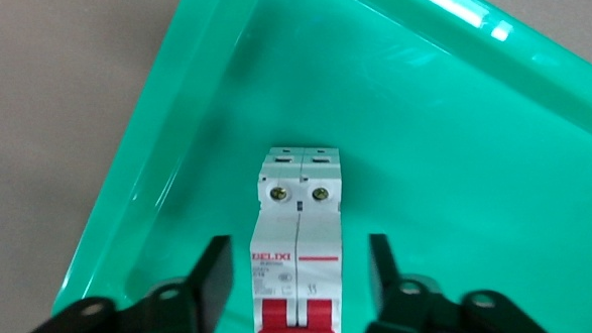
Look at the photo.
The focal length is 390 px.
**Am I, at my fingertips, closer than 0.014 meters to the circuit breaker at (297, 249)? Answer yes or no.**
no

